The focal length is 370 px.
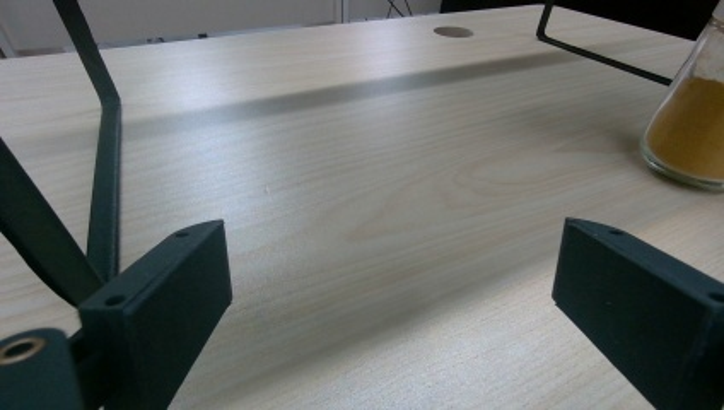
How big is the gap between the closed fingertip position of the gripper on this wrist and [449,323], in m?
0.072

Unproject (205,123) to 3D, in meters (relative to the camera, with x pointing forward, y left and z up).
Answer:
(0.301, 0.127, 0.066)

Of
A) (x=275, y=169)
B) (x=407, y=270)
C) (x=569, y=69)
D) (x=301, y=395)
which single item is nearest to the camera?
(x=301, y=395)

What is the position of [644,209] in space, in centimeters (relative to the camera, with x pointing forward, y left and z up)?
(23.3, -17.9, -0.2)

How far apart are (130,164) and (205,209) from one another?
0.081 m

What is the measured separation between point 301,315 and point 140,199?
0.135 metres

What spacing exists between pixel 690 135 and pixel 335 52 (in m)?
0.356

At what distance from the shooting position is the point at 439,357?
15.0cm

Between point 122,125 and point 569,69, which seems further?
point 569,69

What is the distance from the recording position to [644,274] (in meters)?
0.070

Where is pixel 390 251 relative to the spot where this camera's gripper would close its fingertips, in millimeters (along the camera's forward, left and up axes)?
(82, -5, -17)

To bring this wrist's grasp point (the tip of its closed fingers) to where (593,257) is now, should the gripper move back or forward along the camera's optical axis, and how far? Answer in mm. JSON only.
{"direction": "back", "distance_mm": 31}

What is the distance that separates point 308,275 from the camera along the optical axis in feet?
0.594

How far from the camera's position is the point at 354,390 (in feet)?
0.455

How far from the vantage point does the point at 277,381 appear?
0.140 m

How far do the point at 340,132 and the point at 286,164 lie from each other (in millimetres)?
60

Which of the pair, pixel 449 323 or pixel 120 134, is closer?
pixel 449 323

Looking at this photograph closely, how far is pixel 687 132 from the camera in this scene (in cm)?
24.2

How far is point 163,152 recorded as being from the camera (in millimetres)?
265

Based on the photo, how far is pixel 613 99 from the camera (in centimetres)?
36.5

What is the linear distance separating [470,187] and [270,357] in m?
0.162

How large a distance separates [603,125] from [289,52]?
0.345 meters

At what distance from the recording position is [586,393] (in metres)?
0.140

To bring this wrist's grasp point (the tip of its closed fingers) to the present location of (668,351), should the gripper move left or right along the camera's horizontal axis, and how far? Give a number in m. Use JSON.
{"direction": "right", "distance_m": 0.045}

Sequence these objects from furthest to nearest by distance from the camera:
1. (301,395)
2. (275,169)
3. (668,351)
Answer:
(275,169)
(301,395)
(668,351)

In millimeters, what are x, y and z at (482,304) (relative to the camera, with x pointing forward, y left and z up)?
(171, -56, -46)
